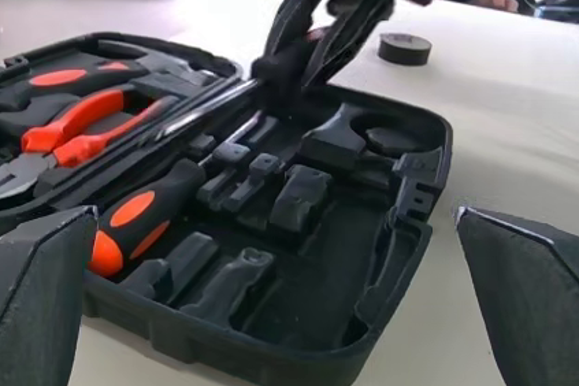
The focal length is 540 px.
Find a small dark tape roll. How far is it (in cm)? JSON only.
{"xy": [405, 48], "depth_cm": 51.2}
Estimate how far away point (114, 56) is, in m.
0.416
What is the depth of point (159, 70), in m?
0.387
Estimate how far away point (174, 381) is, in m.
0.192
